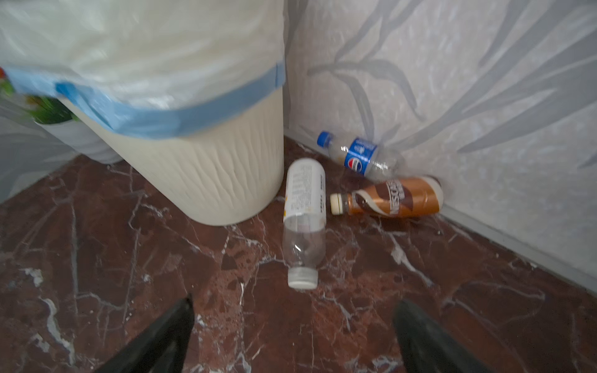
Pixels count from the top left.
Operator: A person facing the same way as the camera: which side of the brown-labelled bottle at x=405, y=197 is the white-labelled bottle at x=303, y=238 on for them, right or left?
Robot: left
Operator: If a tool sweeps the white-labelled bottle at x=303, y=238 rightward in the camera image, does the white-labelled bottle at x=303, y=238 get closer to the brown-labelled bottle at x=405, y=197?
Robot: yes
